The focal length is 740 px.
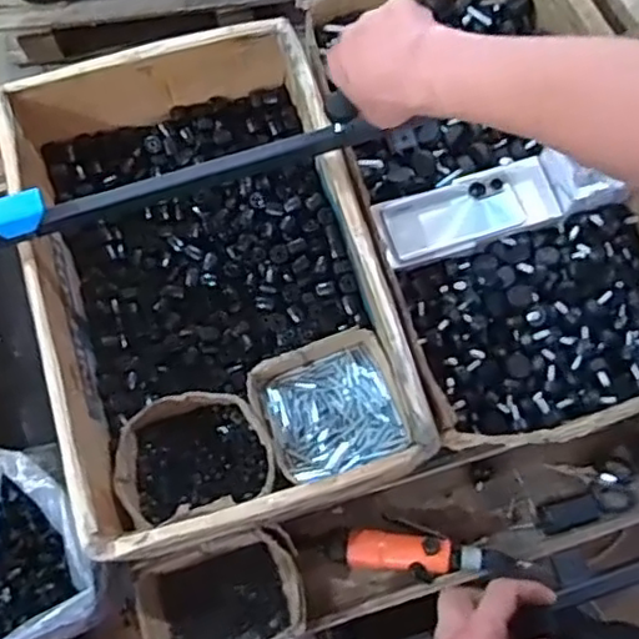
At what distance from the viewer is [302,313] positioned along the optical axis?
0.880 meters

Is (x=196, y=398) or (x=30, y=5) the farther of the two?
(x=30, y=5)

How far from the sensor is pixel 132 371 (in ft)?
2.884

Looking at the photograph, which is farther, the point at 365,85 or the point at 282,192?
the point at 282,192

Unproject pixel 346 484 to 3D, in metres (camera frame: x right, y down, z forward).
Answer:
(0.025, 0.155, 0.703)

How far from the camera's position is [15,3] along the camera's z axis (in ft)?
5.519

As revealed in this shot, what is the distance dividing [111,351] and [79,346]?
0.167 feet

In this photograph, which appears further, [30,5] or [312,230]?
[30,5]

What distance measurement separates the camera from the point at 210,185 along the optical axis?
905mm

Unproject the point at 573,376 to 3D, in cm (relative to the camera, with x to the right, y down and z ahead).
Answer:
(28.6, 6.4, 83.8)

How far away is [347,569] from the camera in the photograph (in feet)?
2.835

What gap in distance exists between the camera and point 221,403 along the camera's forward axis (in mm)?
819

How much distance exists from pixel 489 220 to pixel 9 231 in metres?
0.530

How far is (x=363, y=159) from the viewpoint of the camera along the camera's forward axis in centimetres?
89.3

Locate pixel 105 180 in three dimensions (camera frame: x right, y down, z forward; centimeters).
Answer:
(-27.2, -17.7, 93.8)

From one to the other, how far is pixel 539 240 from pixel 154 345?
48.0cm

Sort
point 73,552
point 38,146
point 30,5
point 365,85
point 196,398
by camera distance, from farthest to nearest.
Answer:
point 30,5, point 38,146, point 196,398, point 73,552, point 365,85

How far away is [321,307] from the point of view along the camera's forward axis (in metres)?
0.875

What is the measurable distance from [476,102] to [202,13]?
1434 millimetres

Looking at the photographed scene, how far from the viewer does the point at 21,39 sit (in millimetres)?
1737

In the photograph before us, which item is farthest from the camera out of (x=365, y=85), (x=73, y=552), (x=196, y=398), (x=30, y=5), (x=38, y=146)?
(x=30, y=5)

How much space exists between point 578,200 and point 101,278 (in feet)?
1.881

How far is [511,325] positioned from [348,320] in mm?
185
